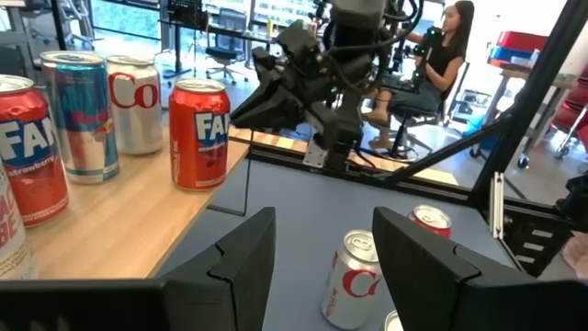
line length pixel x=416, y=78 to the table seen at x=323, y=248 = 1.87 m
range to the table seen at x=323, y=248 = 0.52 m
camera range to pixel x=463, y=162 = 2.94 m
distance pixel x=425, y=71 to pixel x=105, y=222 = 2.40 m
